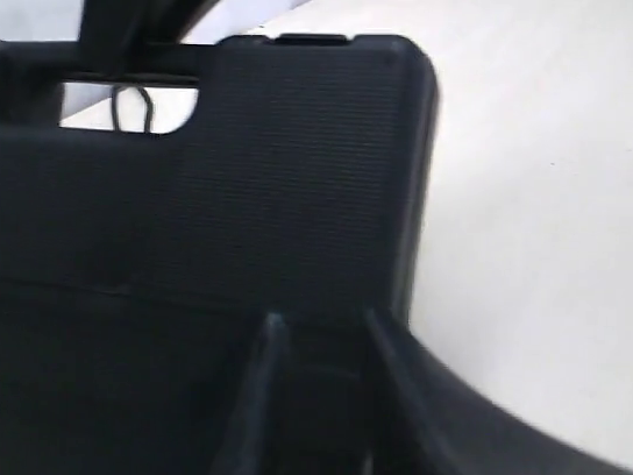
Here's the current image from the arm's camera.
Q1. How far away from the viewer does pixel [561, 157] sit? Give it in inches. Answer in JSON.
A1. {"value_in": 19.8}

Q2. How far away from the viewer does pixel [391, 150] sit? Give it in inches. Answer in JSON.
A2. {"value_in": 5.6}

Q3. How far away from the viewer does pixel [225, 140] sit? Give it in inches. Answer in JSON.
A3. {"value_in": 5.9}

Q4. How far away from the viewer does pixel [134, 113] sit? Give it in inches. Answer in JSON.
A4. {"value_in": 24.4}

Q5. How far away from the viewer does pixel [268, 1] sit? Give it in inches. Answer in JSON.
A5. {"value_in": 31.9}

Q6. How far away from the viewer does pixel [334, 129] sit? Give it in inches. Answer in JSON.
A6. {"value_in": 5.7}

